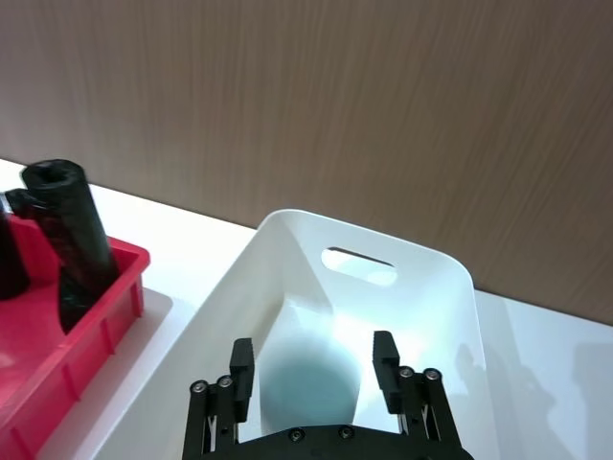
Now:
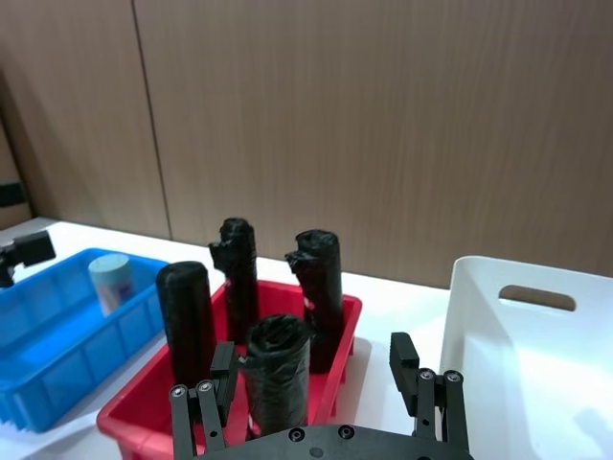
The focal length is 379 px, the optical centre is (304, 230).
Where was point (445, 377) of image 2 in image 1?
on the gripper
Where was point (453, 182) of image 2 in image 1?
[300, 114]
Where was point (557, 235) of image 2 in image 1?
[407, 191]
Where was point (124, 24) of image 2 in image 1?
out of view
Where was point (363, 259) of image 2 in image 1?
[202, 196]
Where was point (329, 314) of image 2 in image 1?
[89, 272]
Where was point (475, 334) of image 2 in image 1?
[296, 298]
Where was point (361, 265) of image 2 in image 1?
[200, 203]
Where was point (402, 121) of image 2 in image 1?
[241, 23]
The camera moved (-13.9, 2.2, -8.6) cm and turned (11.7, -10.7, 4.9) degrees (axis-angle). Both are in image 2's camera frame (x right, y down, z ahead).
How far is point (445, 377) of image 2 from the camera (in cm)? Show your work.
In image 1: it moves with the camera, so can't triangulate
Estimated depth ~ 13.6 cm
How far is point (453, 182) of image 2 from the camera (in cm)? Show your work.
In image 1: (300, 114)
Lens distortion: small
Without the rotation = (300, 114) rotated by (-11.7, 10.7, -4.9) degrees = (364, 192)
Shift in x = 364 - 453 = -89 px
Pixels from centre = 364 - 304 = 60 px
Depth = (focal length * move right - pixels from centre * move ahead) / shift = (379 * (-13.9) - 60 * (-8.6)) / (-89) = (-5268.1 - (-516)) / (-89) = -4752.1 / (-89) = 53.4 cm
